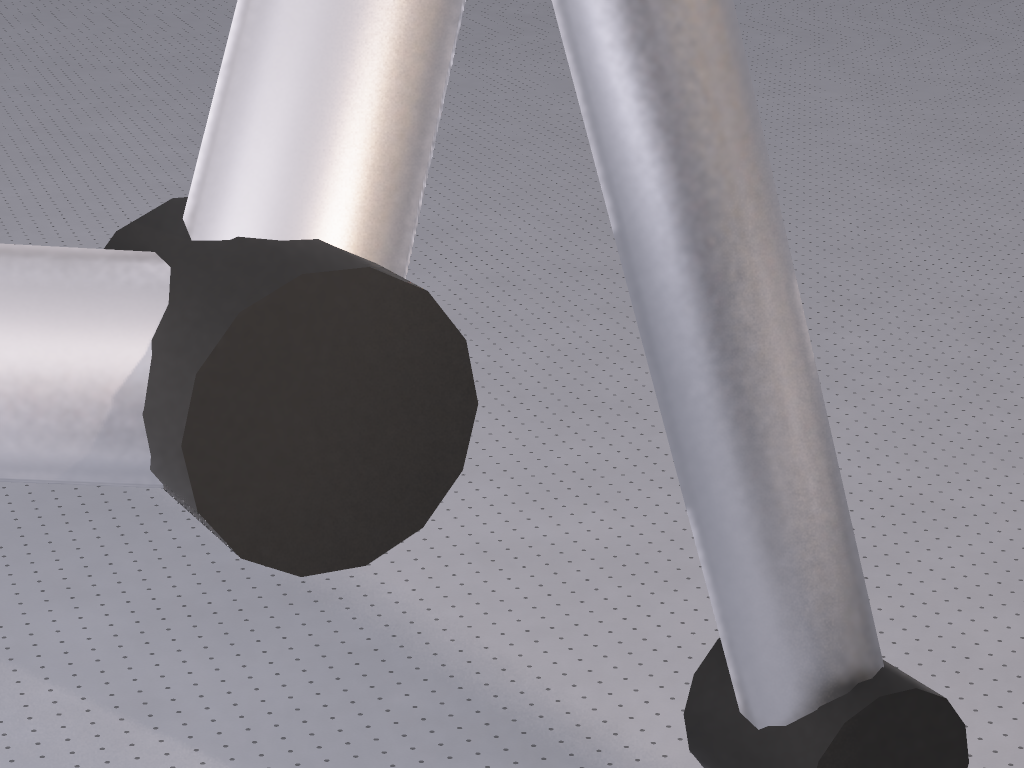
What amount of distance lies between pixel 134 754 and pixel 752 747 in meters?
0.30

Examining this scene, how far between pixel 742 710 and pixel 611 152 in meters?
0.17

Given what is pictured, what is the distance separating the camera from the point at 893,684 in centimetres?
57.8

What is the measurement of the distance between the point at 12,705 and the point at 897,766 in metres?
0.39

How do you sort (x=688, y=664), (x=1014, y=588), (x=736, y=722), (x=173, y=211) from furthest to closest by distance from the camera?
(x=1014, y=588)
(x=688, y=664)
(x=736, y=722)
(x=173, y=211)

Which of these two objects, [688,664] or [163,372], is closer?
[163,372]

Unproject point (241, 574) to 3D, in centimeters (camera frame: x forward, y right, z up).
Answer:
(96.9, -11.7, -8.3)

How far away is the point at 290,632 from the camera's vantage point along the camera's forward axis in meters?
0.91

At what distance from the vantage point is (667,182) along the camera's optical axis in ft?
1.68

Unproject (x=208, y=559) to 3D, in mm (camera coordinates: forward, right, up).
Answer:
(984, -134, -77)

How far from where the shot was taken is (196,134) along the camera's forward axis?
6.095 ft

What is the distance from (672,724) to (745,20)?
1.78 meters

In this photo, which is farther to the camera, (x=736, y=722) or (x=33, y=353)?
(x=736, y=722)

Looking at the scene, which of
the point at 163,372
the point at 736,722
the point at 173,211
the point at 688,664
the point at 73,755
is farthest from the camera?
the point at 688,664

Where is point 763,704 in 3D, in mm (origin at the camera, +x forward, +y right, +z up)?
(581, 65, -83)

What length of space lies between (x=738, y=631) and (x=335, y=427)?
0.762 feet

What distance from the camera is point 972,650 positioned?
2.988ft

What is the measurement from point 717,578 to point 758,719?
4.4 centimetres

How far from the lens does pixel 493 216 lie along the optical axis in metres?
1.61

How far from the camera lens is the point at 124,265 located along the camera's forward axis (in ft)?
1.23

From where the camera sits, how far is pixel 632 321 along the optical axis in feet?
4.45

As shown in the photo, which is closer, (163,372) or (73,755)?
(163,372)

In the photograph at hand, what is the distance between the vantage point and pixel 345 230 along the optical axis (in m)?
0.38
